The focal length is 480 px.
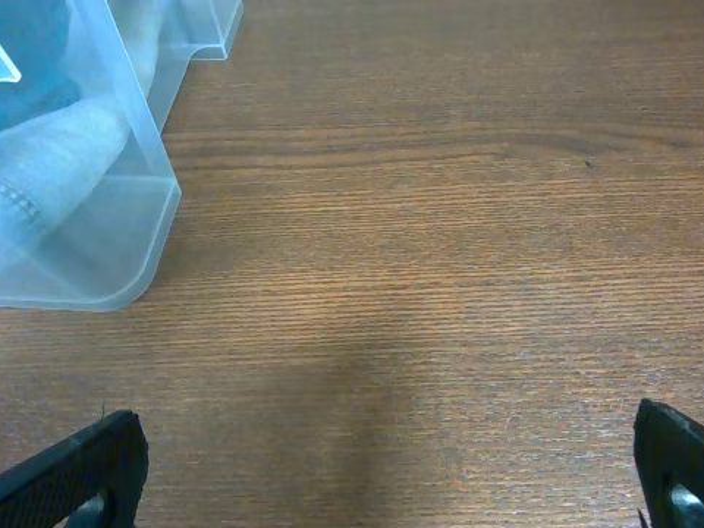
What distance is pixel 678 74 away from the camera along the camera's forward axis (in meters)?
0.275

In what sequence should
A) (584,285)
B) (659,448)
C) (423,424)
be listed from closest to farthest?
(659,448), (423,424), (584,285)

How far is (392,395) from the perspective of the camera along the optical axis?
0.190 meters

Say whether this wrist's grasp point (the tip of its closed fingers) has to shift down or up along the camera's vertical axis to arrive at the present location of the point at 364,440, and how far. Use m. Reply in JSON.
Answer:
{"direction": "down", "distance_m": 0.033}

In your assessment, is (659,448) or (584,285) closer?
(659,448)

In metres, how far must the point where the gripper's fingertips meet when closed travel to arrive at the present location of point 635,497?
0.050

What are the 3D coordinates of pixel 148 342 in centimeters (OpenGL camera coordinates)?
(-8.7, -3.4, -20.8)

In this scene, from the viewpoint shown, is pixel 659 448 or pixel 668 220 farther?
pixel 668 220

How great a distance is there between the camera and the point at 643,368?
18.8cm

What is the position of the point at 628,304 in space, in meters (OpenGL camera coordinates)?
(0.121, -0.018, -0.203)

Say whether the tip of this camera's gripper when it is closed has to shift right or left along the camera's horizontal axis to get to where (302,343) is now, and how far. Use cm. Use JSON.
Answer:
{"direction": "left", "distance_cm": 2.4}

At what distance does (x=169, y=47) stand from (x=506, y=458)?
28.0cm

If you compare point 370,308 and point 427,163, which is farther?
point 427,163

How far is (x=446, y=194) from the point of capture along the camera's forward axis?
240mm

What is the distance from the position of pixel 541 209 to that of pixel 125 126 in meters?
0.195

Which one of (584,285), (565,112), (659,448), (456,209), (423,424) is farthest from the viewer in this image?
(565,112)

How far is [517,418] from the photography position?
0.597 feet

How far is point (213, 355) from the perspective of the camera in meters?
0.203

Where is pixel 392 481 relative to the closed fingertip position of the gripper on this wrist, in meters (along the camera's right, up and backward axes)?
(0.012, -0.045, -0.079)

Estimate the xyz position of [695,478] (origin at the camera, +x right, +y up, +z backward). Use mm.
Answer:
(50, -31, -67)

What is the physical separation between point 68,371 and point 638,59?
35.2 cm

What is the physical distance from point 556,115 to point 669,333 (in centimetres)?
13.4

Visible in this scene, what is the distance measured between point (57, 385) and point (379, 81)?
0.747 ft

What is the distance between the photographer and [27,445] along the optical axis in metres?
0.188

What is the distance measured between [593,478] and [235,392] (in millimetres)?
140

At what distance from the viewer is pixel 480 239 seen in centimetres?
22.5

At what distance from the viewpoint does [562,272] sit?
0.699ft
